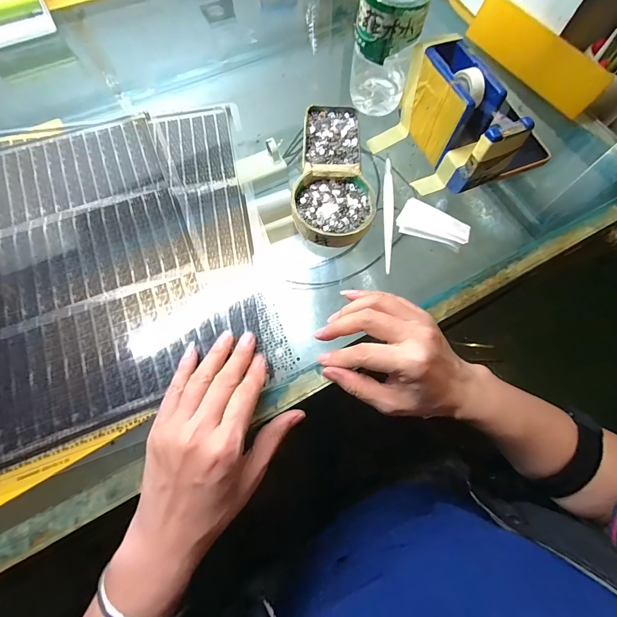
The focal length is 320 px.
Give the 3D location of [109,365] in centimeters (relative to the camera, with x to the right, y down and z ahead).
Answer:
(-21.9, 6.2, 36.7)

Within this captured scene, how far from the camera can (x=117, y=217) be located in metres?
0.33

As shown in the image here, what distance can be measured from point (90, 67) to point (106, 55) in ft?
0.11

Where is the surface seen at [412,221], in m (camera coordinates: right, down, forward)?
(0.107, -0.089, 0.321)

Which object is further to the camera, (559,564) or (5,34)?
(5,34)

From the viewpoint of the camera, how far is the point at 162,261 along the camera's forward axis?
31.2cm

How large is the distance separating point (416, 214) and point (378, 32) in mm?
168

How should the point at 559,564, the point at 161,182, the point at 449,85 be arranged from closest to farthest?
1. the point at 559,564
2. the point at 449,85
3. the point at 161,182

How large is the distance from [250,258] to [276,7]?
1.655 ft

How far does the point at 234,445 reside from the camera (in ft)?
0.72

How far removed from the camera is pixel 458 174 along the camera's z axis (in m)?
0.31

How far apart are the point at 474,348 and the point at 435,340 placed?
1020 millimetres

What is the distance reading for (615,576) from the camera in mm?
178

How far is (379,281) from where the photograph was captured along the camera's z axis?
0.48 m

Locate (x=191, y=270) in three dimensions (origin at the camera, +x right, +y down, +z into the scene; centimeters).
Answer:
(-11.0, -3.7, 30.8)

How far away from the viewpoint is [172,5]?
0.52m

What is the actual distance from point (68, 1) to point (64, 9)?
14 mm

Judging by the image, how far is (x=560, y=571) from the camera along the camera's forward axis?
188mm

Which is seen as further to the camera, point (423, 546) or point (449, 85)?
point (449, 85)

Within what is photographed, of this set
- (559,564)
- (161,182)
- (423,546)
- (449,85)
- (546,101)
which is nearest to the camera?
(559,564)

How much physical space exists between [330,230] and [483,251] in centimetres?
32.9

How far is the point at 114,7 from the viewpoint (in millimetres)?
487
